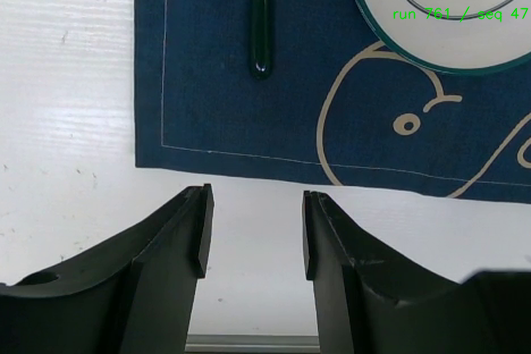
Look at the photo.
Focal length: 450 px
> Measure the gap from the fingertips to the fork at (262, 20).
0.167 m
